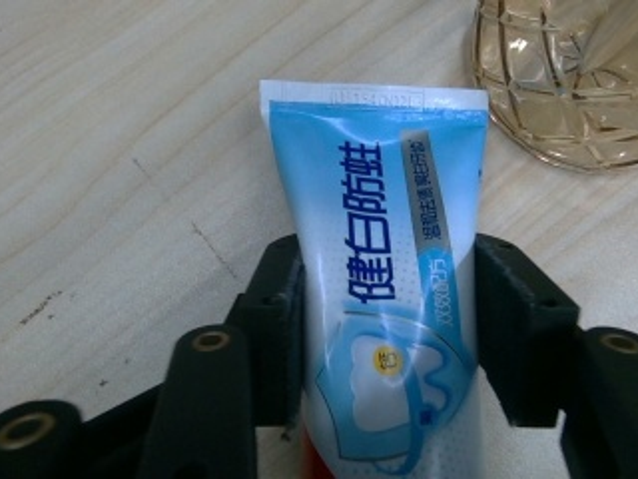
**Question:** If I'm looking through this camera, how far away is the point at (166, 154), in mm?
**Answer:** Its depth is about 124 mm.

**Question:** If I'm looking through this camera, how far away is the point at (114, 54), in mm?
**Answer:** Its depth is about 132 mm.

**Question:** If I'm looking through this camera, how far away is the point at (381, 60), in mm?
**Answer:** Its depth is about 126 mm.

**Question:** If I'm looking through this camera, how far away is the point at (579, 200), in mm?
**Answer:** Its depth is about 113 mm.

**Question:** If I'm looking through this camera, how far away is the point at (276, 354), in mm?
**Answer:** Its depth is about 71 mm.

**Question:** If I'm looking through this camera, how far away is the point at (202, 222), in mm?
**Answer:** Its depth is about 119 mm.

